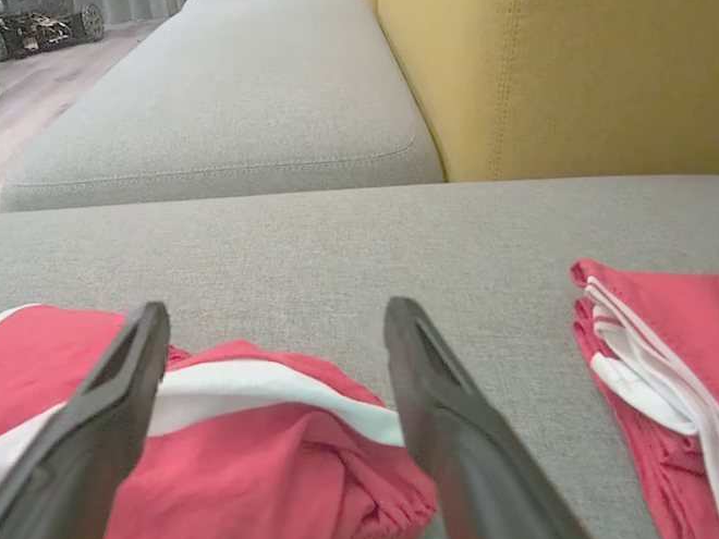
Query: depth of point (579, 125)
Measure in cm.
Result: 54
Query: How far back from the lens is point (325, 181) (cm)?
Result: 61
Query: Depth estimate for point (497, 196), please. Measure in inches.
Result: 17
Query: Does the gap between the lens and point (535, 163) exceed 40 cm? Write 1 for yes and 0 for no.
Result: 1
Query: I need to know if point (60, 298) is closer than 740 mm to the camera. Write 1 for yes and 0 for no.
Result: 1
